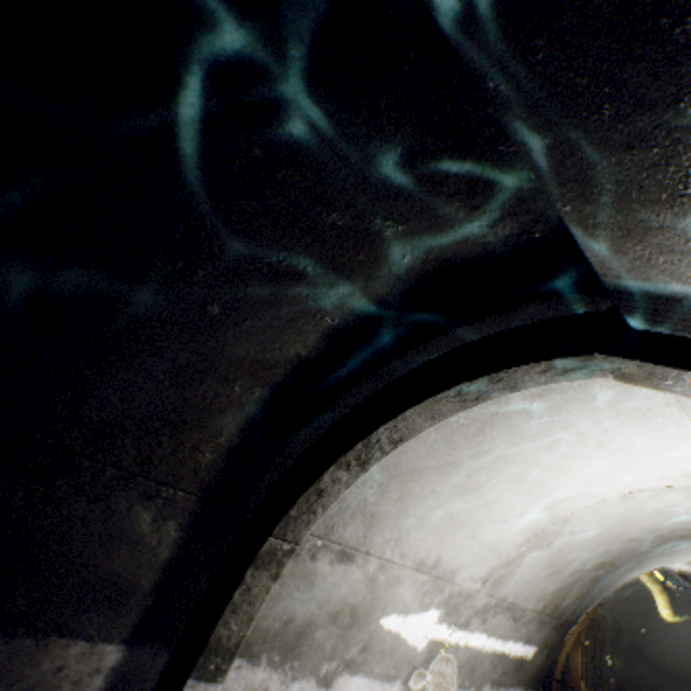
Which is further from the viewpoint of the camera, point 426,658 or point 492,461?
point 426,658

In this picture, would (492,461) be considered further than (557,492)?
No

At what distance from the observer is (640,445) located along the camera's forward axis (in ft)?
14.2

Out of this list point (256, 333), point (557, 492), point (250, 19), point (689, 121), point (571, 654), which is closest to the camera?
point (689, 121)

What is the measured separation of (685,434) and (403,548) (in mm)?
2124

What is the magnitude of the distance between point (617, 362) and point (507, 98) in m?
1.42

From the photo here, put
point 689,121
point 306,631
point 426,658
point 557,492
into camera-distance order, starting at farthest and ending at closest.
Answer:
point 426,658 → point 557,492 → point 306,631 → point 689,121

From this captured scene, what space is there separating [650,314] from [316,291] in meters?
1.41

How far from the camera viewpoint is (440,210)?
2.61 metres

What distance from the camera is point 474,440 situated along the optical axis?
4227 millimetres

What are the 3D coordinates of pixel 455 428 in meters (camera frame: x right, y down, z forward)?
(0.70, 0.53, 4.08)

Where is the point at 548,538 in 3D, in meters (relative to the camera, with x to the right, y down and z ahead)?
(1.84, 1.74, 5.66)

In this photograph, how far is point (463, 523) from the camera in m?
4.97

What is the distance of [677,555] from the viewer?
6943 millimetres

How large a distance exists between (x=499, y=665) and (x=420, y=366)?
4.41 metres

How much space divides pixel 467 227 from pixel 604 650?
17.8 m

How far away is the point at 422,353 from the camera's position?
3458 millimetres

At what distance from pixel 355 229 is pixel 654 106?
51.9 inches

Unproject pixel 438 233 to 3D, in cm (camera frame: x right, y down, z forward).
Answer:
(38, -43, 272)

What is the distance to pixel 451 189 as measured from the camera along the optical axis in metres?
2.50

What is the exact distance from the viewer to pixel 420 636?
5306 millimetres

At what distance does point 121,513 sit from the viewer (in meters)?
3.36
